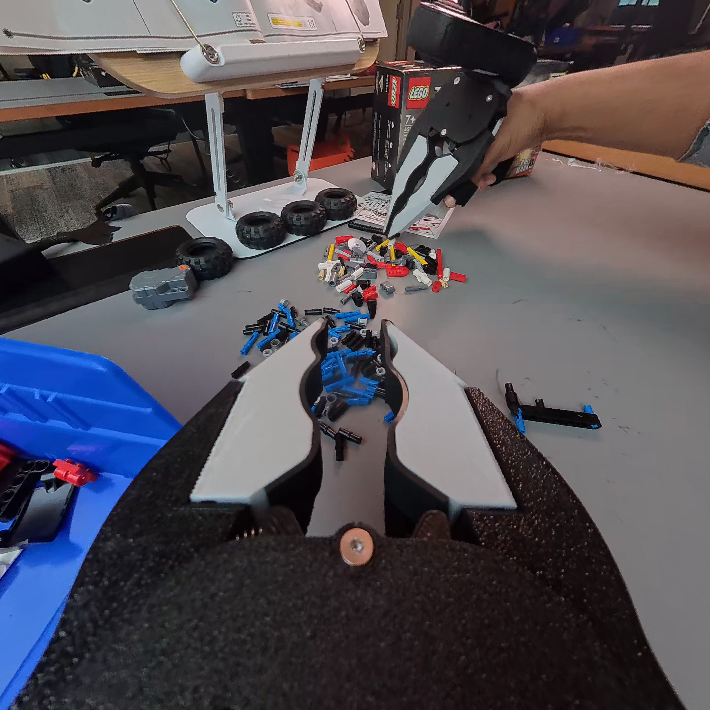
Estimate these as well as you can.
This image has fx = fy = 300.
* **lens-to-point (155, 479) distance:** 0.066 metres
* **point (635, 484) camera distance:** 0.179 metres
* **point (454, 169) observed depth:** 0.292 metres
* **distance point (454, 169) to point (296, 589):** 0.345 metres
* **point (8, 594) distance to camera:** 0.143 metres
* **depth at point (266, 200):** 0.418 metres
